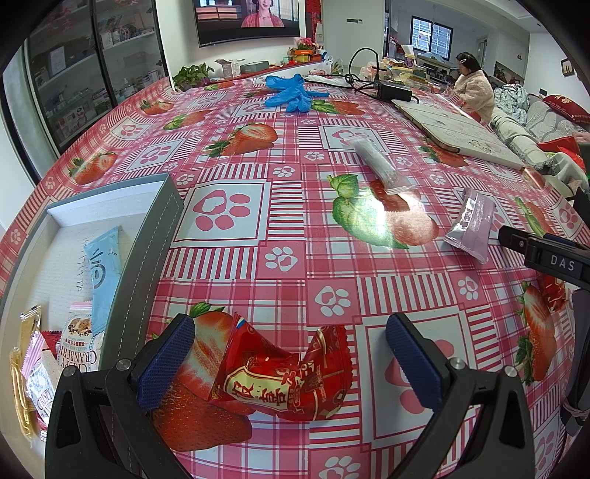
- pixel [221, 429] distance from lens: 8 centimeters
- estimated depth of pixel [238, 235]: 15 centimeters
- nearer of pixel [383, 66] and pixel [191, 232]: pixel [191, 232]
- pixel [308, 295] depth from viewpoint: 12 centimeters
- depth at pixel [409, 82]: 82 centimeters
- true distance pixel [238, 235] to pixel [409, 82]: 129 centimeters
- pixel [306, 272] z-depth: 13 centimeters
